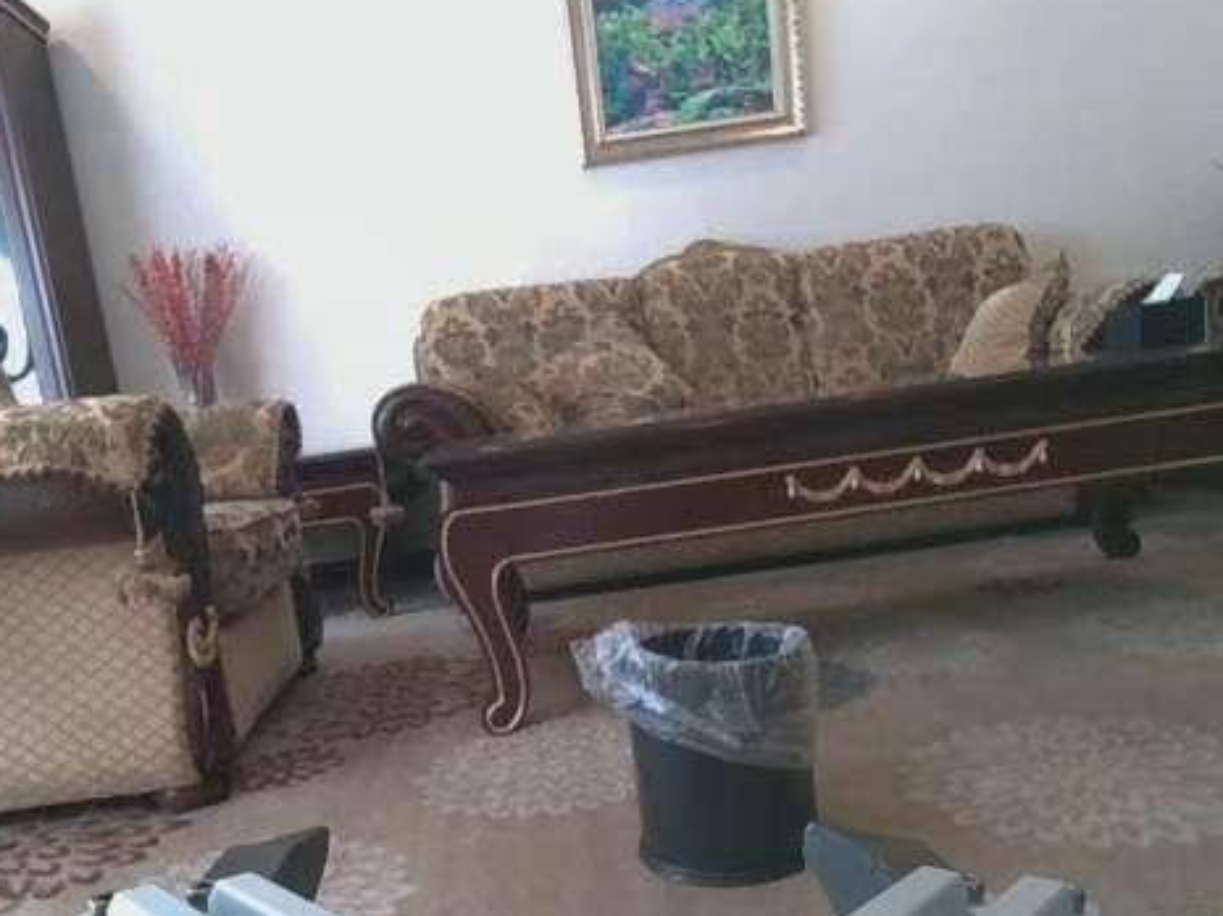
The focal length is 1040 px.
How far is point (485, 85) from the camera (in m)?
3.62
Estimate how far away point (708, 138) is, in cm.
365.0
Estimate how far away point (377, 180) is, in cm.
367.9
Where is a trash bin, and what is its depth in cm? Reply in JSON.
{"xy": [714, 698], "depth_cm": 115.8}
